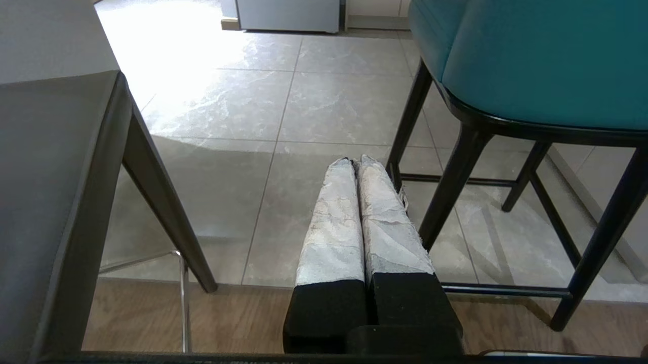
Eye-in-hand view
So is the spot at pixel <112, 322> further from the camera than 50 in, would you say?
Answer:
Nope
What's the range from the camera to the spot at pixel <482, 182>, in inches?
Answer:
That's 35.1 in.
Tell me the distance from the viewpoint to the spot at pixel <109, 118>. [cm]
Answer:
Roughly 31.4 cm.
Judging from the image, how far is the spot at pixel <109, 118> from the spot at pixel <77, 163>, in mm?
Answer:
They're about 69 mm apart.
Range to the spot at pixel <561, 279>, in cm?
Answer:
It's about 82.7 cm away.
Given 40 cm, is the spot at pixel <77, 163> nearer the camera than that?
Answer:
Yep
